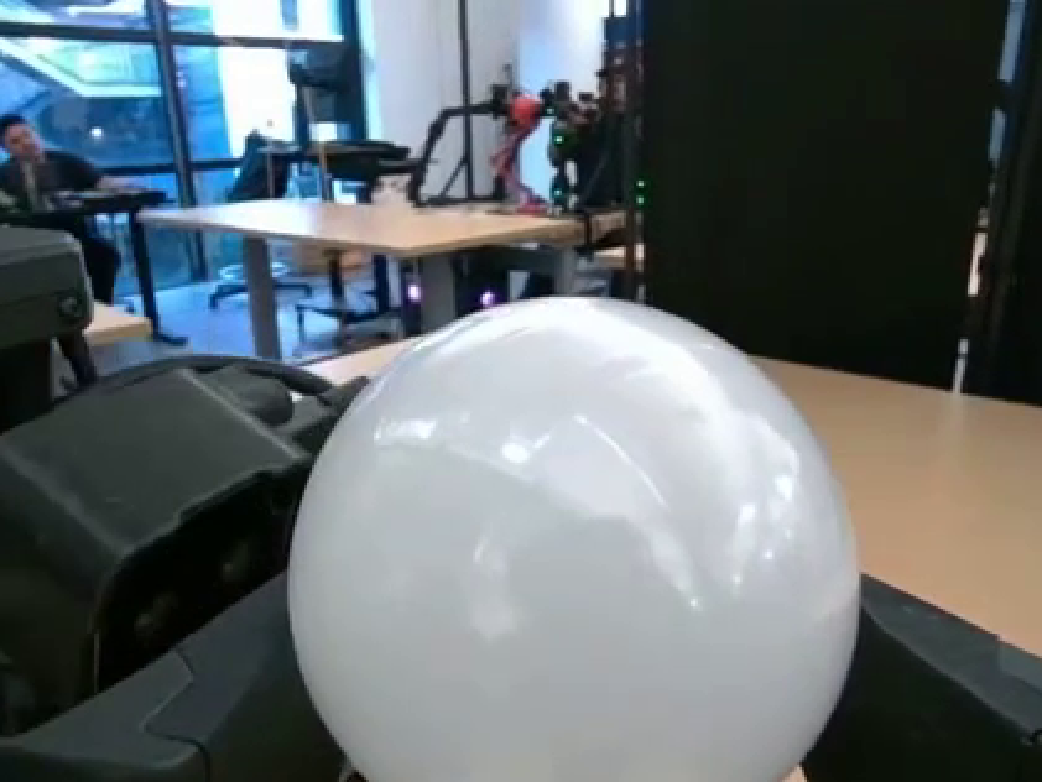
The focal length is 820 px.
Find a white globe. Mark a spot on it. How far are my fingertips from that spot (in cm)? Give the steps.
Where the fingertips would meet: pixel (584, 579), depth ≈ 10.9 cm
White globe: pixel (572, 553), depth ≈ 6.6 cm
Ahead = object depth − fingertip depth = 6.6 − 10.9 = -4.3 cm
Right of the fingertips ≈ -0.5 cm
Down from the fingertips ≈ -0.9 cm
Total distance = √(ahead² + right² + down²) = √((-4.3)² + (-0.5)² + (-0.9)²) = 4.4 cm
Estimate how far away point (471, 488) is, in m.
0.069
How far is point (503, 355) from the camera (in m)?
0.077
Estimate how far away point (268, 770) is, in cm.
7.1
